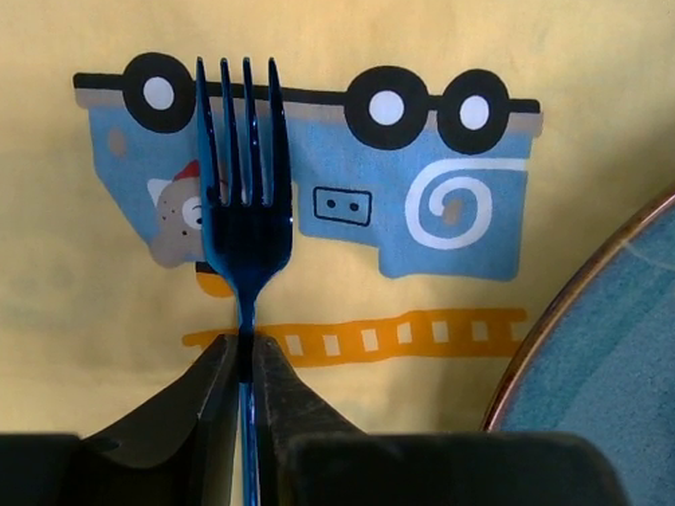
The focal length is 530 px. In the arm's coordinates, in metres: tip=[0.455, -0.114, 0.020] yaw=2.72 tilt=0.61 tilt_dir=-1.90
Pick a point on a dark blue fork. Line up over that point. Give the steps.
Dark blue fork: pixel (248, 238)
Spot straight below the gripper: (243, 345)
Error right in the image ≈ 0.002 m
Error up in the image ≈ 0.032 m
Image right, in the arm's axes = (cos(yaw), sin(yaw)) = (cos(2.72), sin(2.72)) = (-0.912, 0.409)
Image up, in the arm's axes = (-sin(yaw), cos(yaw)) = (-0.409, -0.912)
Move = error right × image right + error up × image up = 0.002 × (-0.912, 0.409) + 0.032 × (-0.409, -0.912) = (-0.015, -0.028) m
Goal = tip + move = (0.455, -0.114) + (-0.015, -0.028) = (0.440, -0.142) m
Length of the move = √((-0.015)² + (-0.028)²) = 0.032 m
Already lined up (within 0.02 m)? 0.032 ≥ 0.02, so no
